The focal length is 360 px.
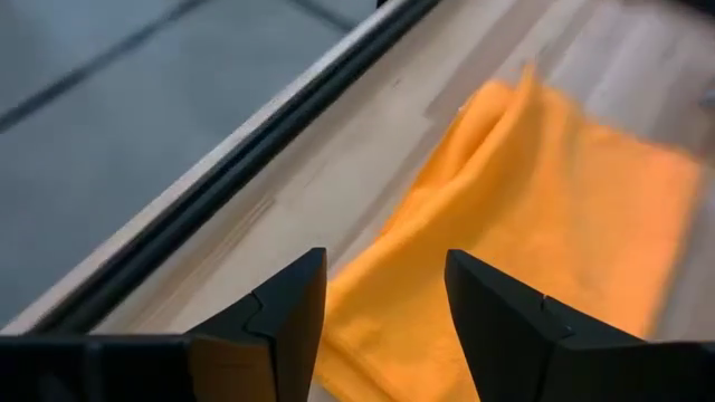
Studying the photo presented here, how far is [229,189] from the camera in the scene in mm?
279

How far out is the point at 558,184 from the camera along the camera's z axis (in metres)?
0.30

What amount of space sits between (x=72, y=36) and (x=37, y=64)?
0.19 metres

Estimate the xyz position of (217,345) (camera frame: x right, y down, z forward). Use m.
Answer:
(-0.015, 0.015, 0.038)

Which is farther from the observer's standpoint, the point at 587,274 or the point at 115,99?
the point at 115,99

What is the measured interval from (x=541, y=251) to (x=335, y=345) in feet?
0.55

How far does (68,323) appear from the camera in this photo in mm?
227

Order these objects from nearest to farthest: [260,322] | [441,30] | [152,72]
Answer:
[260,322]
[441,30]
[152,72]

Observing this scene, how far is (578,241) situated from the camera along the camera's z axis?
27.8 cm

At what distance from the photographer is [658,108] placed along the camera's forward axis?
34.2cm

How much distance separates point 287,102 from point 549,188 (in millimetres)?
229

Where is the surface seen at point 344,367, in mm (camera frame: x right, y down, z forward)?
(-10, 105, 232)

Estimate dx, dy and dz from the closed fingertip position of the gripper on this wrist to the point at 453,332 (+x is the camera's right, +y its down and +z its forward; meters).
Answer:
(0.053, 0.068, 0.134)

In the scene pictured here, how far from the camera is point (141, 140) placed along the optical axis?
132.8 centimetres

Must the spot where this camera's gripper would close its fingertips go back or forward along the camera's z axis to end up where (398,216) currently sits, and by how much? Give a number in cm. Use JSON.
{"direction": "forward", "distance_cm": 16.8}

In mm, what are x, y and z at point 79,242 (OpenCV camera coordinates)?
(-898, 124, 1148)

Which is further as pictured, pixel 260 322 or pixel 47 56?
pixel 47 56

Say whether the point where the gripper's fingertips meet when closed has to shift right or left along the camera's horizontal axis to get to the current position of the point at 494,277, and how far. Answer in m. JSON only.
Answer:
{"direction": "right", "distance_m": 0.021}

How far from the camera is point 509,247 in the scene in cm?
27.3

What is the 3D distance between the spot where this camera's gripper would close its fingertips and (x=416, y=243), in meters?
0.15

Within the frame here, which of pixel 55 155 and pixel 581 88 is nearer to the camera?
pixel 581 88

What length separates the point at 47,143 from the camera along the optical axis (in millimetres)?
1306

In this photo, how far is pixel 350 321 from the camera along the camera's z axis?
241 millimetres

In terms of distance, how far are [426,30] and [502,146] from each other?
0.16 metres

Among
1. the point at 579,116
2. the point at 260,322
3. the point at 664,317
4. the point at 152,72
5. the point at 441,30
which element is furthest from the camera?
the point at 152,72

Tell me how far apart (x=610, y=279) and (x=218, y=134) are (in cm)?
133.8

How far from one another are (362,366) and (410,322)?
0.142ft
